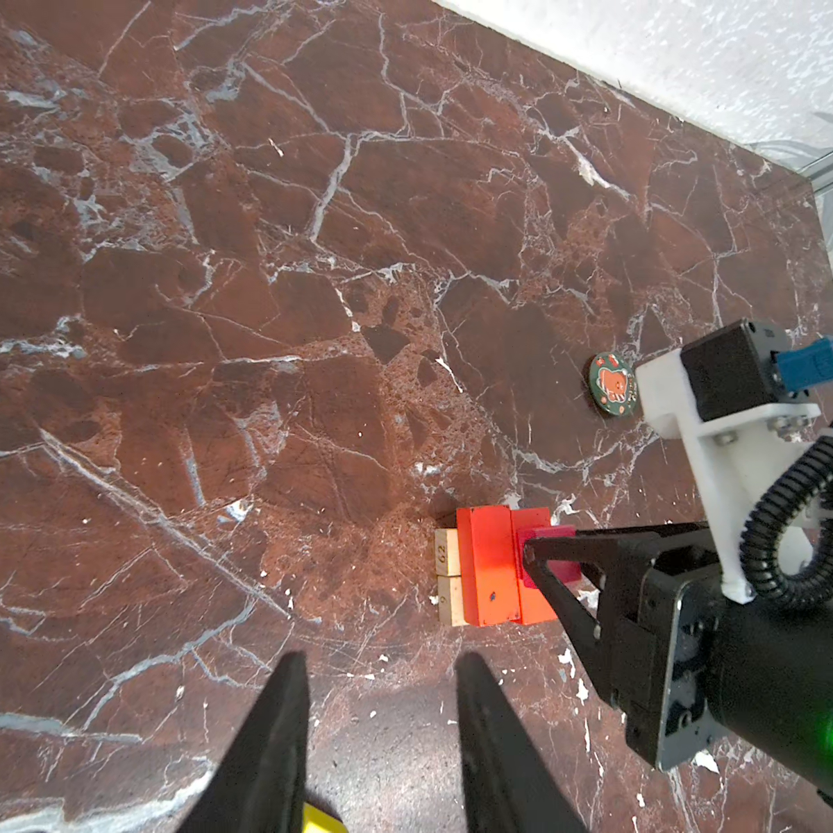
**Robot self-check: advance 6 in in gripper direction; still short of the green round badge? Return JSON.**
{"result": true}

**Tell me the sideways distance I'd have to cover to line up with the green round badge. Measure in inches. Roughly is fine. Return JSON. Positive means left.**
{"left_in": -7}

